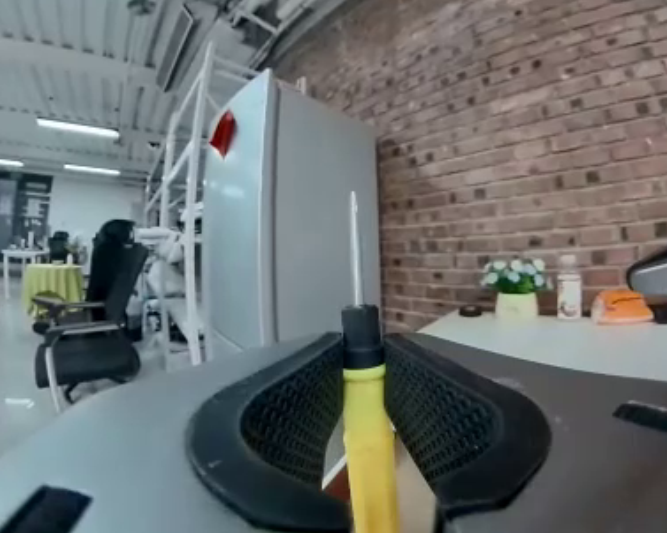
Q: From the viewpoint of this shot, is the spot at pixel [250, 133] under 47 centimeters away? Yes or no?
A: no
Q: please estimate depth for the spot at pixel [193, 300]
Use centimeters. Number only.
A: 110.2
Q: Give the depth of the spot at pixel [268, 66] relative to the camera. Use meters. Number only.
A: 1.875
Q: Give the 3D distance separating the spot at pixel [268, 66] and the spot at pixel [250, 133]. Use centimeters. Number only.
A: 176.7
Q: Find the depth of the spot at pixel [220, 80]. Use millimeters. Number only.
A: 1176
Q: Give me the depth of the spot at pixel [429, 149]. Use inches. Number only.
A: 36.7
